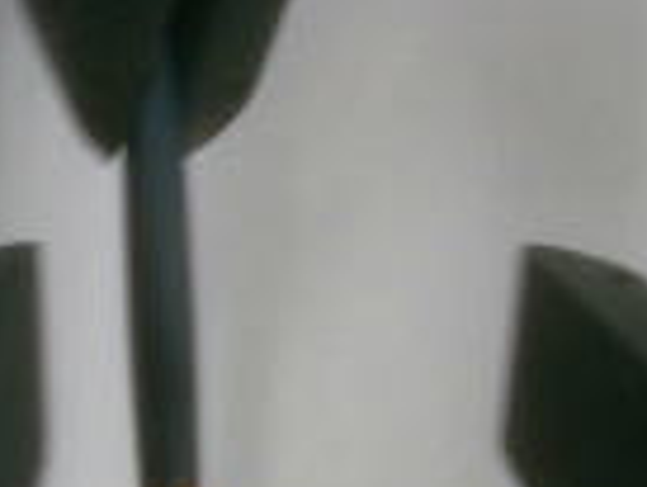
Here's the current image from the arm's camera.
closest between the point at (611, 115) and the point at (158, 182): The point at (158, 182)
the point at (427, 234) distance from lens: 21 centimetres
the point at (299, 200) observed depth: 20 centimetres
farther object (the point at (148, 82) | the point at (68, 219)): The point at (68, 219)
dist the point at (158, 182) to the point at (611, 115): 14 centimetres
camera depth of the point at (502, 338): 22 centimetres
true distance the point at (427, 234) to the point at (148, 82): 11 centimetres
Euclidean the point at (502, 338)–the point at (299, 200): 5 centimetres
